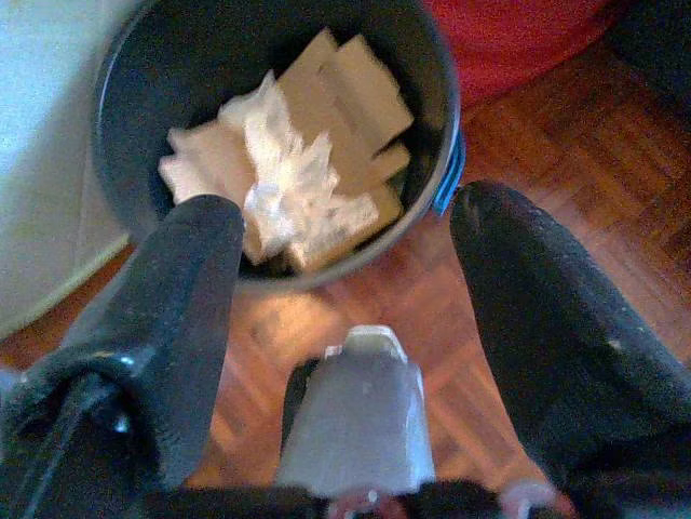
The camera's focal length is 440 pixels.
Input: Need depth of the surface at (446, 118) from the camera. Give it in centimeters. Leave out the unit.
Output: 35.5
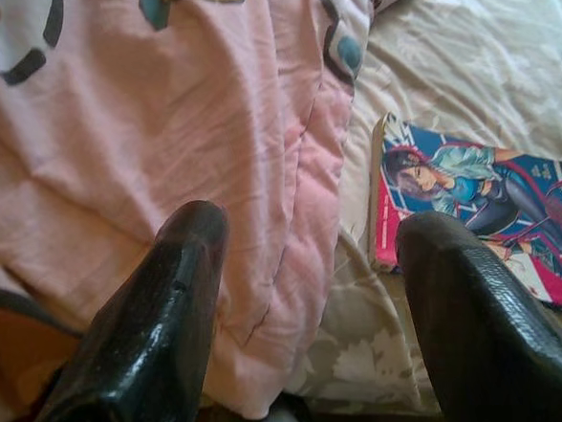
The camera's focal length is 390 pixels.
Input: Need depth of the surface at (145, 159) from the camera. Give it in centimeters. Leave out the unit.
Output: 22.8
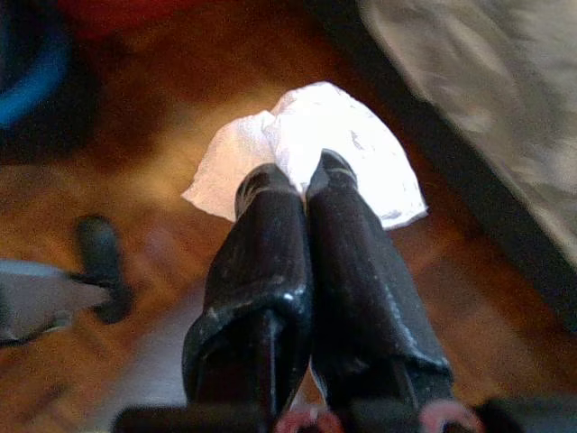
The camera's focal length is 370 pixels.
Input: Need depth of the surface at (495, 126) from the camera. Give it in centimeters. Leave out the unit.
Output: 32.4
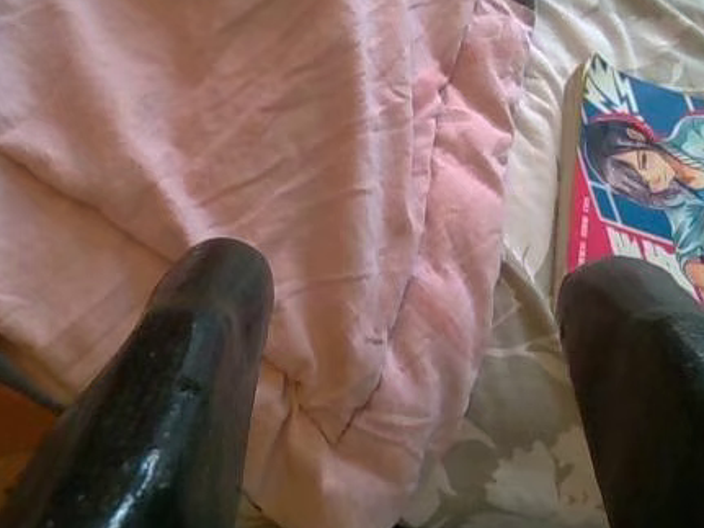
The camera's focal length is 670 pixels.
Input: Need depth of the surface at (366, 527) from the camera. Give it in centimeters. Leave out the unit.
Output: 24.7
